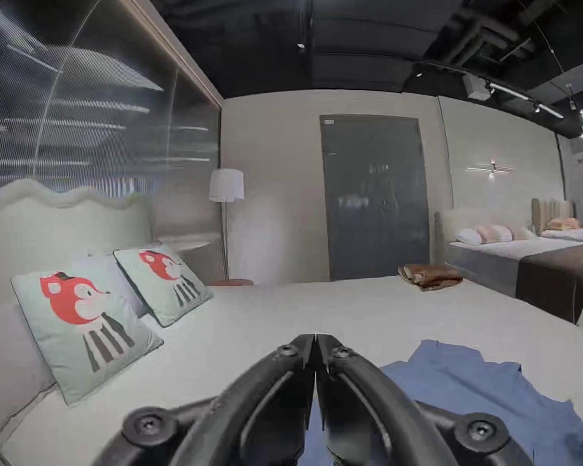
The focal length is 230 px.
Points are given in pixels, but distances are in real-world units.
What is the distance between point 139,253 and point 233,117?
2633 millimetres

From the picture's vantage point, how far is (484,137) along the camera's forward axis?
2566 millimetres

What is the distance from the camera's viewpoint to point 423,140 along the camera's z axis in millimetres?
2702

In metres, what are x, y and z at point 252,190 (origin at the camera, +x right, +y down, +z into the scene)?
(-0.505, -0.556, 2.907)

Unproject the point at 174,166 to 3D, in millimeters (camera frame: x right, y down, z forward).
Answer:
(-1068, -597, 1858)

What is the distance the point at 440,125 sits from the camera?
265.8 centimetres

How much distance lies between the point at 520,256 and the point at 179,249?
9.832 ft

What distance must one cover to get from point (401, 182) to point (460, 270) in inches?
54.62

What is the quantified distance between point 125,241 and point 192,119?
5.324 feet

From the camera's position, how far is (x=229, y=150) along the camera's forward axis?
2.92m

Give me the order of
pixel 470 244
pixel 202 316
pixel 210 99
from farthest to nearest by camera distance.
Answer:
1. pixel 210 99
2. pixel 470 244
3. pixel 202 316

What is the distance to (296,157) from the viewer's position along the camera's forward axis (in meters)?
2.86

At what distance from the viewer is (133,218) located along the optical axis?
4.024 feet

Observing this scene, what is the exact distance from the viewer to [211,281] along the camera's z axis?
2.42m

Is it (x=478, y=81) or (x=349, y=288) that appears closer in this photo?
(x=349, y=288)

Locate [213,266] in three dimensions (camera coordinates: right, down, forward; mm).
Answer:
(-906, 377, 2538)

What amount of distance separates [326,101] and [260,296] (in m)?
2.77

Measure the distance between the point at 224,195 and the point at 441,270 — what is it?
6.360 ft

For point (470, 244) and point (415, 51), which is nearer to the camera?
point (415, 51)

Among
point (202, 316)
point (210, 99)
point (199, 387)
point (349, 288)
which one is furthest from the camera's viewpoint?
point (210, 99)

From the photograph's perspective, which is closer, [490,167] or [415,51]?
[415,51]

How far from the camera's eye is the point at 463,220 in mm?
2492

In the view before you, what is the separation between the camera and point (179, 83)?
1.78 meters
